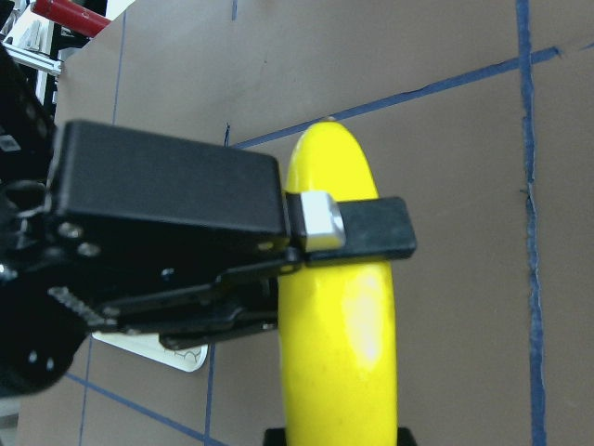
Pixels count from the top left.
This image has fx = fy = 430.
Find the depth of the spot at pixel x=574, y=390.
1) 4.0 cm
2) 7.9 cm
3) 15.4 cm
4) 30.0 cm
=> 4
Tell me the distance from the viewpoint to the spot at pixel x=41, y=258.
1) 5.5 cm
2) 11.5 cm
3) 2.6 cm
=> 2
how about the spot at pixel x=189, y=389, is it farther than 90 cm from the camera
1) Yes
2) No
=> 2
